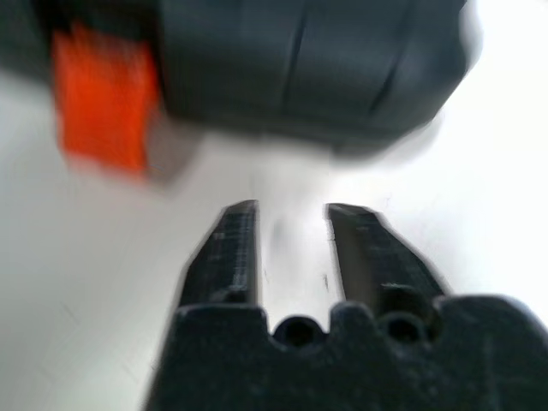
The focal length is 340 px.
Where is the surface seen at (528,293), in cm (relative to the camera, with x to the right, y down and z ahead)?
(12.0, 4.1, 15.5)

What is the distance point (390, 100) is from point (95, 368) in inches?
5.57

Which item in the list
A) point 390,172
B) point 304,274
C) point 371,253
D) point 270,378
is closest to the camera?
point 270,378

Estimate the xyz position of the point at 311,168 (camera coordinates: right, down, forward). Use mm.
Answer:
(19, -17, 152)

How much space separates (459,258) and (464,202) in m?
0.029

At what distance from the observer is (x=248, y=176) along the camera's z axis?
0.476 ft

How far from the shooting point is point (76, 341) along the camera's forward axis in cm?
11.7

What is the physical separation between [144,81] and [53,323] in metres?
0.091

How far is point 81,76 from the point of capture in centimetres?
11.2

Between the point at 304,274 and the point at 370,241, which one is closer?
the point at 370,241

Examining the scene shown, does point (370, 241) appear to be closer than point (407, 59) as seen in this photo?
Yes

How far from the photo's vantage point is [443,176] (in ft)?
0.544

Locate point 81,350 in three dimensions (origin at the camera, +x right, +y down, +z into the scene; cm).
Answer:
(-6.5, 5.0, 11.6)

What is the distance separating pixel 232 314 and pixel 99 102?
9.2 centimetres

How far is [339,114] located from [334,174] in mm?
30

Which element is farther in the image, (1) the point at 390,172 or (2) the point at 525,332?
(1) the point at 390,172

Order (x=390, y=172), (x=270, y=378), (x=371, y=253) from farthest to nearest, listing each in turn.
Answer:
(x=390, y=172) > (x=371, y=253) > (x=270, y=378)

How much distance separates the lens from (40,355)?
113mm

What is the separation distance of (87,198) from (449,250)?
0.513ft

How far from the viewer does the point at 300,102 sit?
0.129m

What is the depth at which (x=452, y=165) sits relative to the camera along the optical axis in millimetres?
169

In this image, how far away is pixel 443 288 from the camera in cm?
6.7

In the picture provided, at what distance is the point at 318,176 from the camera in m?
0.152
